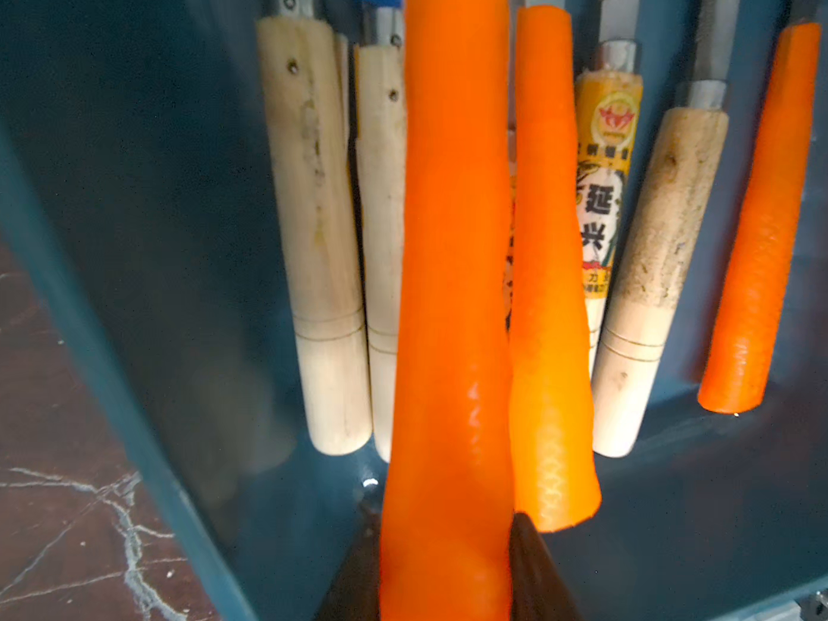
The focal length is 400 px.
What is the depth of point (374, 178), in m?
0.117
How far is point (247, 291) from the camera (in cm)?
12.4
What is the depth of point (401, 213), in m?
0.121
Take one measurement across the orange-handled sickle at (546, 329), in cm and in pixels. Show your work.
Actual size ≈ 14.4 cm
Opposite edges: (526, 8), (559, 529)
Size in pixels = √((559 − 526)² + (529 − 8)²) = 522 px
